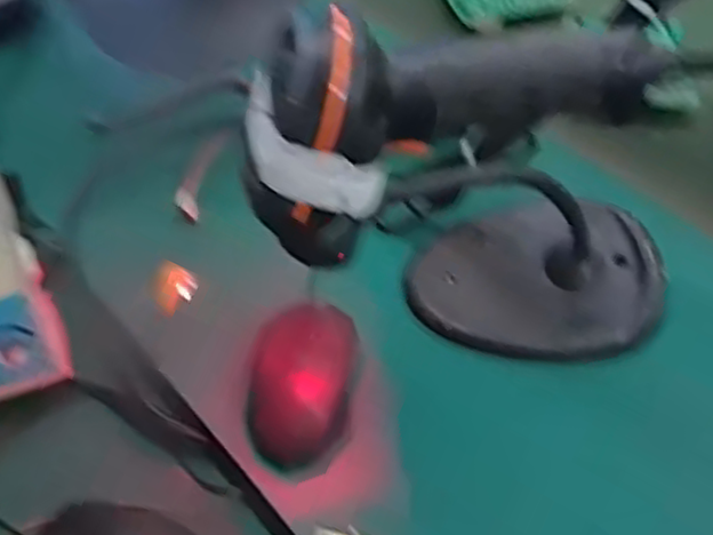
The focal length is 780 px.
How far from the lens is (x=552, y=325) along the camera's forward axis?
51.6cm

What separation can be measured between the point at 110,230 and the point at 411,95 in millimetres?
338

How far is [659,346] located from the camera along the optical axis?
70.6 centimetres

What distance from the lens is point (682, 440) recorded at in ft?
2.21

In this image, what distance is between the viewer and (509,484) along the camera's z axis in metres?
0.77

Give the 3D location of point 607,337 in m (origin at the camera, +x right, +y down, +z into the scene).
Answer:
(0.156, 0.046, 0.506)

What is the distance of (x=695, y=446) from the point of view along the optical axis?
66.5cm

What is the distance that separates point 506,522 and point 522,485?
0.133 ft

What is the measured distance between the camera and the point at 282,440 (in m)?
0.47

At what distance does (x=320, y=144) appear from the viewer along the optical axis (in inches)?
12.59

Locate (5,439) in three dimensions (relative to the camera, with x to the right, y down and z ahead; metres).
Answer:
(-0.241, 0.118, 0.515)

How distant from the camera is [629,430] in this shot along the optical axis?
0.71m

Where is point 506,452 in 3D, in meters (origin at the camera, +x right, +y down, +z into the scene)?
(0.146, 0.184, 0.781)

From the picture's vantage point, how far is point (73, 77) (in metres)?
0.72
